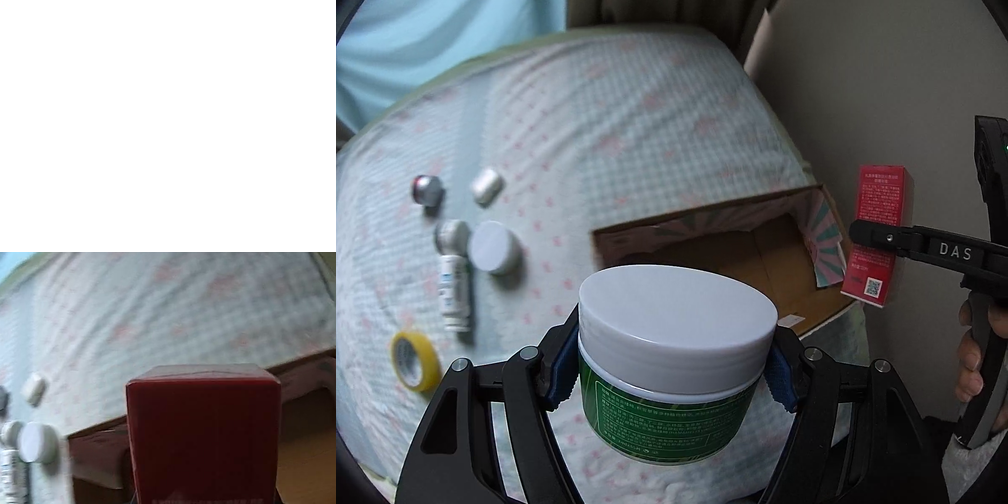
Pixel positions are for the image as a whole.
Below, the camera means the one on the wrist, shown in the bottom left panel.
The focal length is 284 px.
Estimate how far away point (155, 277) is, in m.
0.432
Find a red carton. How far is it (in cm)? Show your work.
Position in the image: (204, 488)
Opposite edges: (136, 495), (275, 494)
Size in pixels = sqrt((275 - 136)^2 + (495 - 494)^2) = 139 px
True size ≈ 4.2 cm
Distance from the camera = focal length * true size / size in pixels = 284 * 4.2 / 139 = 8.6 cm
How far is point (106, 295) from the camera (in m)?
0.459
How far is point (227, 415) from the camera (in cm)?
7.4
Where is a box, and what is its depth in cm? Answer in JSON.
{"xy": [325, 465], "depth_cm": 29.6}
